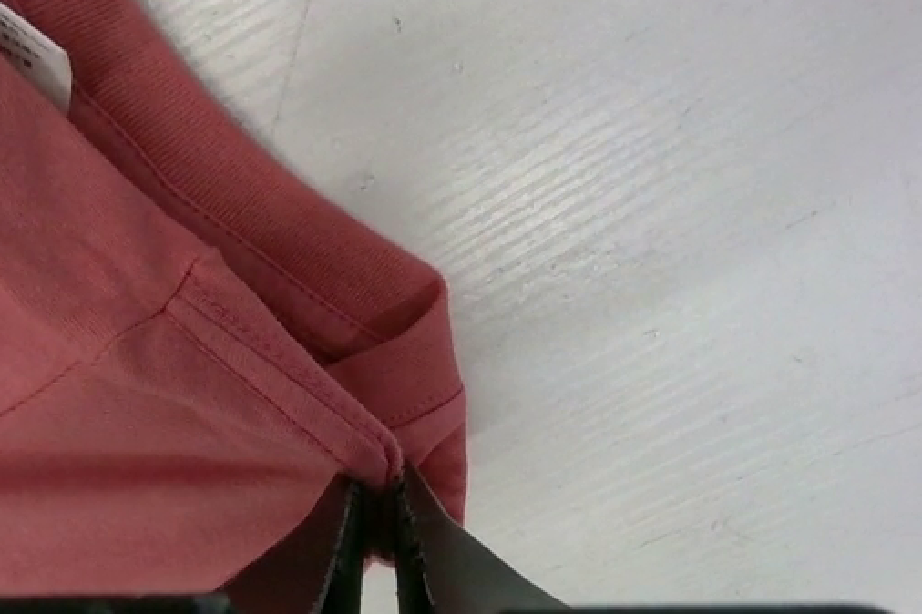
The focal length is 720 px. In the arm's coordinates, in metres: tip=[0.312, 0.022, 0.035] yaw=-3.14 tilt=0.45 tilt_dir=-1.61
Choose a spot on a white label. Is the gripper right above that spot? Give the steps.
White label: at (0, 39)
Spot straight below the gripper: (381, 462)
Gap right in the image ≈ -0.070 m
Gap up in the image ≈ 0.080 m
Image right, in the arm's axes = (cos(yaw), sin(yaw)) = (cos(-3.14), sin(-3.14)) = (-1.000, -0.002)
Image up, in the arm's axes = (-sin(yaw), cos(yaw)) = (0.002, -1.000)
Move = gap right · image right + gap up · image up = -0.070 · (-1.000, -0.002) + 0.080 · (0.002, -1.000) = (0.070, -0.080) m
Target = tip + move = (0.312, 0.022) + (0.070, -0.080) = (0.382, -0.058) m
Distance to move = √(0.070² + (-0.080)²) = 0.106 m
Lined up (within 0.02 m)? 0.106 ≥ 0.02, so no
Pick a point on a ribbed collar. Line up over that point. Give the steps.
Ribbed collar: at (248, 239)
Spot straight below the gripper: (381, 462)
Gap right in the image ≈ -0.027 m
Gap up in the image ≈ 0.042 m
Image right, in the arm's axes = (cos(yaw), sin(yaw)) = (cos(-3.14), sin(-3.14)) = (-1.000, -0.002)
Image up, in the arm's axes = (-sin(yaw), cos(yaw)) = (0.002, -1.000)
Move = gap right · image right + gap up · image up = -0.027 · (-1.000, -0.002) + 0.042 · (0.002, -1.000) = (0.027, -0.042) m
Target = tip + move = (0.312, 0.022) + (0.027, -0.042) = (0.339, -0.020) m
Distance to move = √(0.027² + (-0.042)²) = 0.050 m
Lined up before the move (within 0.02 m)? 0.050 ≥ 0.02, so no
